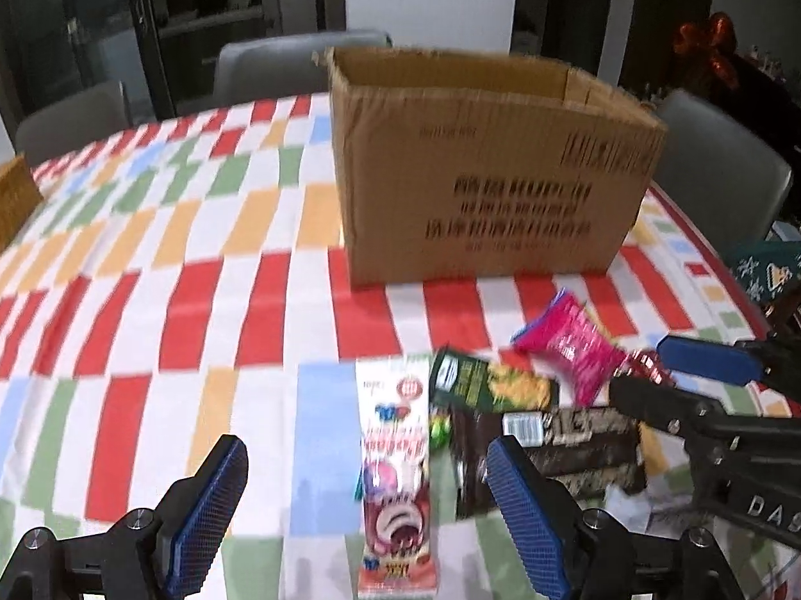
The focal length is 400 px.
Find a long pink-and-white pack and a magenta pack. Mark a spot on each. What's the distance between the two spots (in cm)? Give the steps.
Long pink-and-white pack: at (396, 479), depth ≈ 18.7 cm
Magenta pack: at (571, 351), depth ≈ 22.5 cm
Gap in the image plane ≈ 13.0 cm
Depth gap = 22.5 - 18.7 = 3.8 cm
Distance = √(gap in the image plane² + depth gap²) = √(13.0² + 3.8²) = 13.5 cm
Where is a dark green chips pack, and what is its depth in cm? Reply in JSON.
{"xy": [491, 387], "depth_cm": 23.1}
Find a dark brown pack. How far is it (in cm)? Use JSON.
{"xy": [552, 454], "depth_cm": 19.4}
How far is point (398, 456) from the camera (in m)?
0.192
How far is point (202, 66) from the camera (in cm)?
251.2
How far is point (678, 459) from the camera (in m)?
0.200
